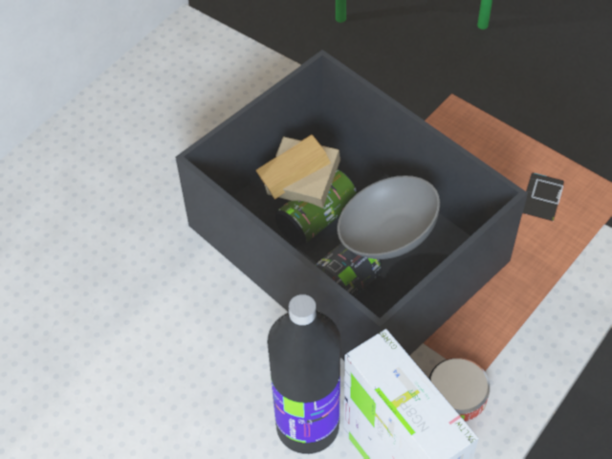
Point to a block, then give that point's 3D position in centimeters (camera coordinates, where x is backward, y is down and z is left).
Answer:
[293,165], at (-152.6, -9.5, 1.9)

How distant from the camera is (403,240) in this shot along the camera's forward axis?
146.2cm

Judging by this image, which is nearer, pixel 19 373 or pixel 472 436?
pixel 472 436

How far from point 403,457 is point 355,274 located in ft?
1.067

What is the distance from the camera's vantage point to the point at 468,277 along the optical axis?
4.745ft

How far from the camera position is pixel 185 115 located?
174.1 cm

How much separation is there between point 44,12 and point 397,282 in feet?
2.273

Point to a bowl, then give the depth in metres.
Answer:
(389, 217), 1.506 metres

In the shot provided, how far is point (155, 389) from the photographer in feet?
4.726

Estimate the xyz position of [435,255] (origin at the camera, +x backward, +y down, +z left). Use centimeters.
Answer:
(-155.9, 4.0, -19.7)

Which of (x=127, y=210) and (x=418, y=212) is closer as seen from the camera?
(x=418, y=212)

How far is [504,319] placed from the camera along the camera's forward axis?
4.903 ft

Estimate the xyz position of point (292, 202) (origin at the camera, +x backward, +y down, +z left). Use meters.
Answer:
(-1.548, -0.041, 0.021)

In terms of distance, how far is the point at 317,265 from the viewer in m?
1.477

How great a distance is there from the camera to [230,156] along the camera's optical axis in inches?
61.36

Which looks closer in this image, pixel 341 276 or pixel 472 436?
pixel 472 436

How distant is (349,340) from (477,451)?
227 mm

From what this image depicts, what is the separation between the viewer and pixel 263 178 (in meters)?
1.532

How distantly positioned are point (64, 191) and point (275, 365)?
0.609m
